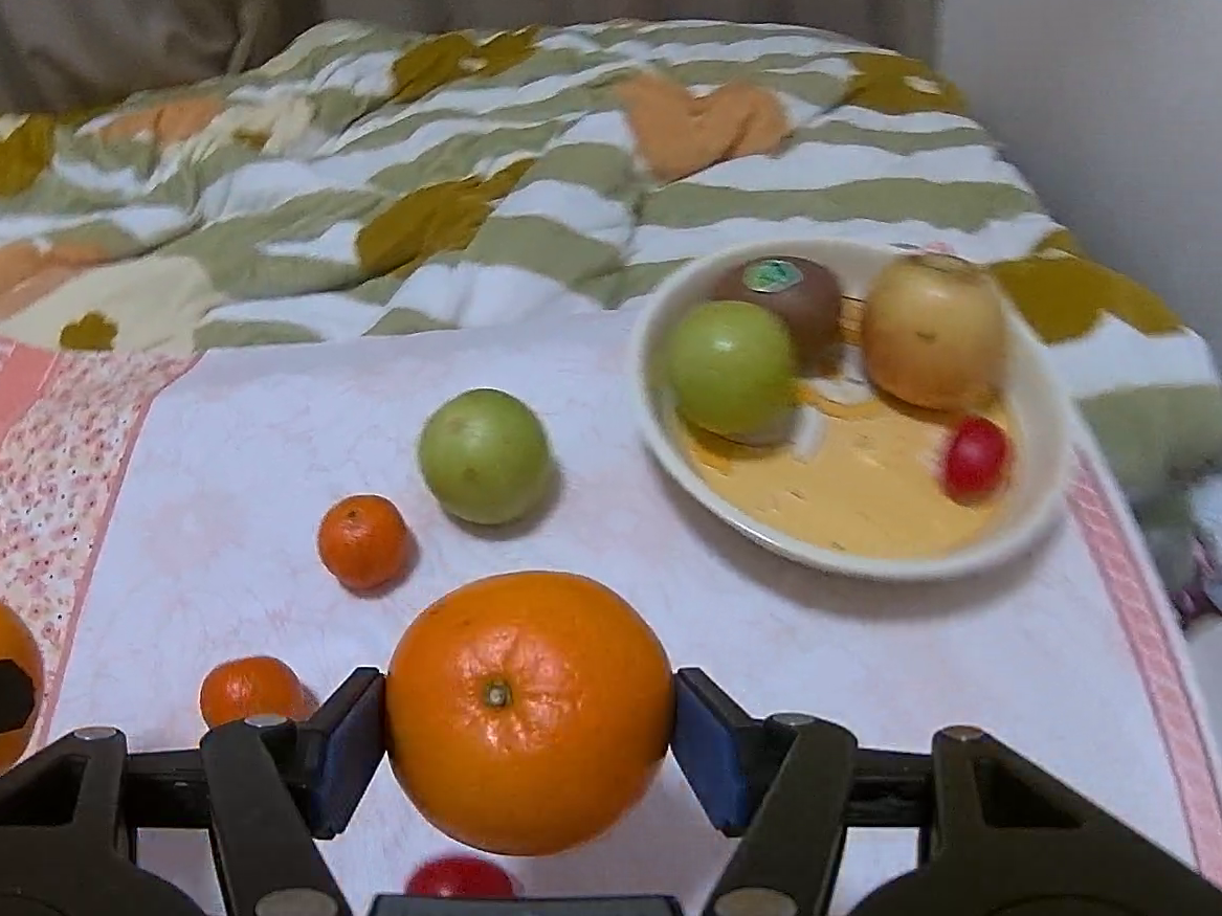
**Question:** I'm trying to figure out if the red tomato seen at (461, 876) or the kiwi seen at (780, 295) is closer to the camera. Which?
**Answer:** The red tomato.

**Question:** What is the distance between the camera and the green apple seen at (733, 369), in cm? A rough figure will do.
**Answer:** Approx. 30 centimetres.

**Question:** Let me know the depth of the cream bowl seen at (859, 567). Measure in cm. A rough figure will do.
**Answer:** Approx. 25 centimetres.

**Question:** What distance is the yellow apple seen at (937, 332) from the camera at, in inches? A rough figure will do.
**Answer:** Approx. 11 inches.

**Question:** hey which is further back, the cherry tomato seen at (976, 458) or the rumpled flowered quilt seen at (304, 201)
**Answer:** The rumpled flowered quilt.

